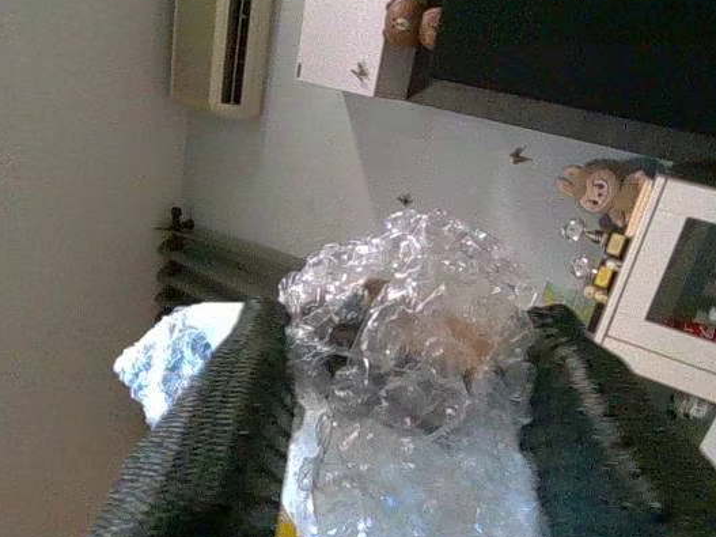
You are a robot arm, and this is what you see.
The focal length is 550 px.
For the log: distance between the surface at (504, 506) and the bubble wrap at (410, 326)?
3.2cm.
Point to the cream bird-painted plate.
Not in frame.
